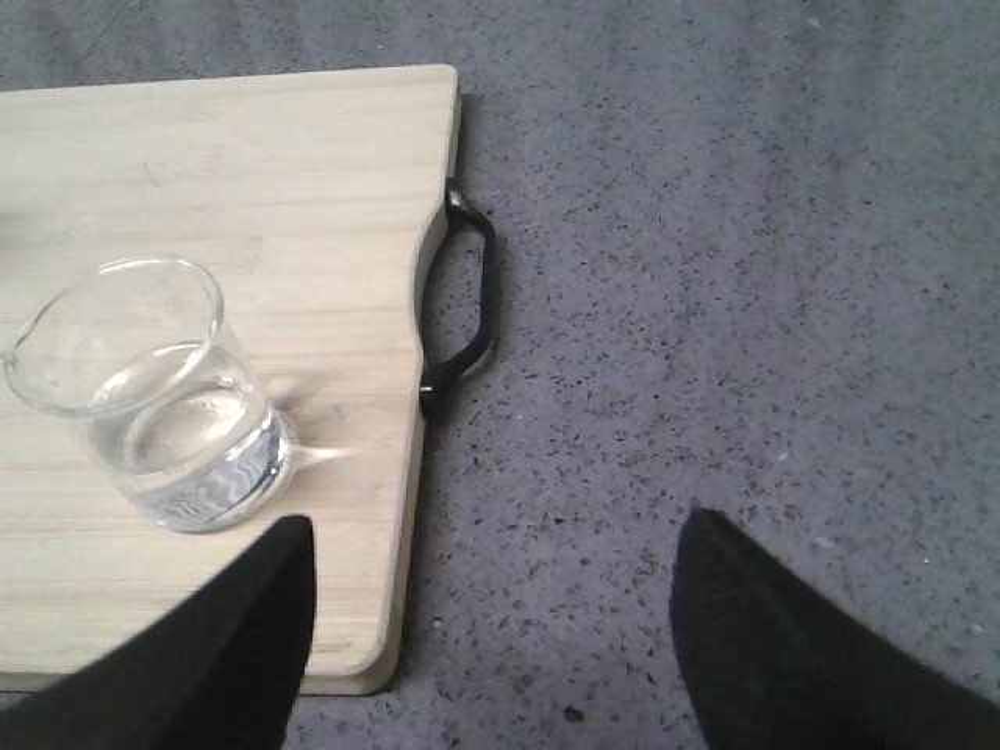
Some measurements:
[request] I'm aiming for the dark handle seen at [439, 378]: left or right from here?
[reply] I'd say left.
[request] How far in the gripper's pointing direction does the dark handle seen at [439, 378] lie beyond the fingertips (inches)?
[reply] Still 5.1in.
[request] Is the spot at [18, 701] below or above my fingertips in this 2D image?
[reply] In the 2D image, the spot at [18, 701] is below the fingertips.
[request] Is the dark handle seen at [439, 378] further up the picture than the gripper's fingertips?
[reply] Yes.
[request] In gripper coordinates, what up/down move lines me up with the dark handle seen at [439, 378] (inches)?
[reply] The gripper should go 0.9in down.
